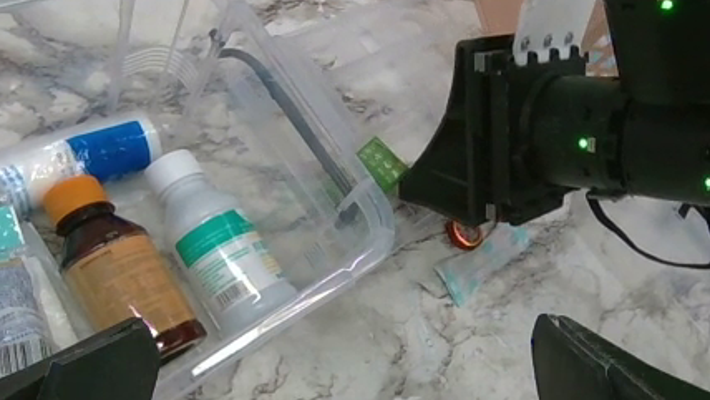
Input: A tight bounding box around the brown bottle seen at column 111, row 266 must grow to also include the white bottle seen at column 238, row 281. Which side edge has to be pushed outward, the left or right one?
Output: Right.
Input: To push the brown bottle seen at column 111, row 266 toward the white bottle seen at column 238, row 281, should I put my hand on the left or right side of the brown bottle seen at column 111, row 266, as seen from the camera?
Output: Left.
